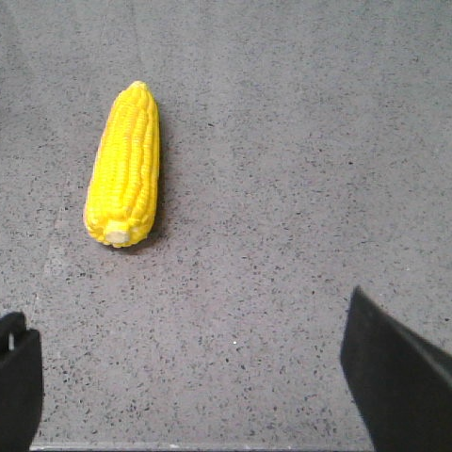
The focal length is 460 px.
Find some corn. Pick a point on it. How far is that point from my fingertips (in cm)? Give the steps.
Where the fingertips would meet: pixel (191, 342), depth ≈ 11.7 cm
Corn: pixel (122, 187), depth ≈ 31.9 cm
Ahead = object depth − fingertip depth = 31.9 − 11.7 = 20.2 cm
Right of the fingertips ≈ -4.2 cm
Down from the fingertips ≈ -5.1 cm
Distance = √(ahead² + right² + down²) = √(20.2² + (-4.2)² + (-5.1)²) = 21.3 cm
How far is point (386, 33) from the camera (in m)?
0.515
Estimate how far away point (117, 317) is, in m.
0.306
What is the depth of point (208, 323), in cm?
29.9
